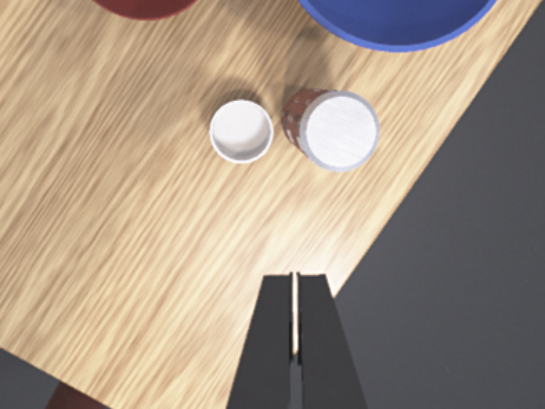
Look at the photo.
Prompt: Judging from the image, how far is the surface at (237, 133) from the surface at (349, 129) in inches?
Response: 5.8

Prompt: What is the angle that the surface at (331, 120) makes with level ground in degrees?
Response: 0

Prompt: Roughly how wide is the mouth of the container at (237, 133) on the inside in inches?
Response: 1.9

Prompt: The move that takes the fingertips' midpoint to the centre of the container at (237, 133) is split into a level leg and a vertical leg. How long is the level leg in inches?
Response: 0.4

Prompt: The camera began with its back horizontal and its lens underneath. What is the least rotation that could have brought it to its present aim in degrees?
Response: 13

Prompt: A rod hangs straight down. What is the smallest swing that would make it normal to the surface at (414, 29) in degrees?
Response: 59

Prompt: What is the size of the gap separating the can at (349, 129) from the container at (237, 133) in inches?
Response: 0.3

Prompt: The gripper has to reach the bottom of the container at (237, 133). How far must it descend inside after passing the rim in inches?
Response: 0.7

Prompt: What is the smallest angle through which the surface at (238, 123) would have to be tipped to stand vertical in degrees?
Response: 90

